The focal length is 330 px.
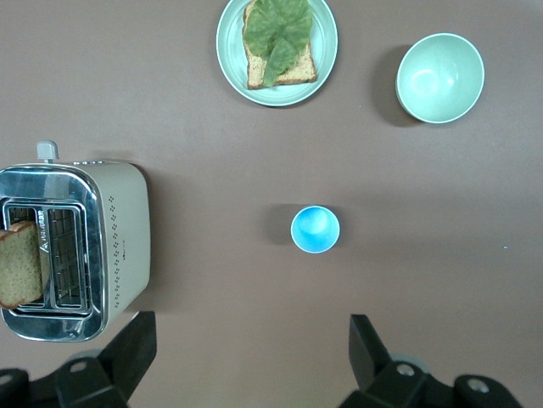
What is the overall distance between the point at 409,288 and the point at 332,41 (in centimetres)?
46.6

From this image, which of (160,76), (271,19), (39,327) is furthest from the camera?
(160,76)

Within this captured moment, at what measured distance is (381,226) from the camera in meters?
0.607

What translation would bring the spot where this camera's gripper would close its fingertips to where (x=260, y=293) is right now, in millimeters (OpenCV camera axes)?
(-17, 103, 469)

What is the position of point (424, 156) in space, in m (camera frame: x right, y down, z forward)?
(0.268, -0.091, 0.583)

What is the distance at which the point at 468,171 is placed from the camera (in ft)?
1.922

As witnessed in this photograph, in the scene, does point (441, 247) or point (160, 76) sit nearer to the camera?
point (160, 76)

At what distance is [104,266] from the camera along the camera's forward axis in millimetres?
449

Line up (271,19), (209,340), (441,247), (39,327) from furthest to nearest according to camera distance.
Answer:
(209,340), (441,247), (271,19), (39,327)

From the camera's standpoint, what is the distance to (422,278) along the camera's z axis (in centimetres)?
62.2

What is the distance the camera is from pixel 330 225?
0.572 metres

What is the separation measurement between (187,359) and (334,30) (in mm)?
667

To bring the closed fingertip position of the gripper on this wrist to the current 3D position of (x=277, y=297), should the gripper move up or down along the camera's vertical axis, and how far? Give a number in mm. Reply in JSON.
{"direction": "down", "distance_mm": 111}

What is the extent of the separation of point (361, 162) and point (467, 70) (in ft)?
0.718

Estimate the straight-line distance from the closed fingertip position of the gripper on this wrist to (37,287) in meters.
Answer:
0.434

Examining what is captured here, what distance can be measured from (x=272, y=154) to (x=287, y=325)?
33.1cm

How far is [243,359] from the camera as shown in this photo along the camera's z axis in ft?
2.159

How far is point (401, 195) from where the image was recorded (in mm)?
596

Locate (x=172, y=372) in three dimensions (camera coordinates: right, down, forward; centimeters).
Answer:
(-20.7, 33.6, 66.7)

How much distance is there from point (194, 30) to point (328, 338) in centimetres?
61.7

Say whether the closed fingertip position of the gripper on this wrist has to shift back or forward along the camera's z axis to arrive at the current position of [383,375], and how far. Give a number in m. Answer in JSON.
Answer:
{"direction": "back", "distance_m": 0.060}

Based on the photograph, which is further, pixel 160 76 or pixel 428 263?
pixel 428 263

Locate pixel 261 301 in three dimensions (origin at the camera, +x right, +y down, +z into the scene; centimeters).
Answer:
(-2.4, 18.1, 63.6)

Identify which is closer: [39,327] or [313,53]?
[39,327]

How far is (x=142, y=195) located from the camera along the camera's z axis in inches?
22.09

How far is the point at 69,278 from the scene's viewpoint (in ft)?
1.533

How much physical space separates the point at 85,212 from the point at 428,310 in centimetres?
61.4
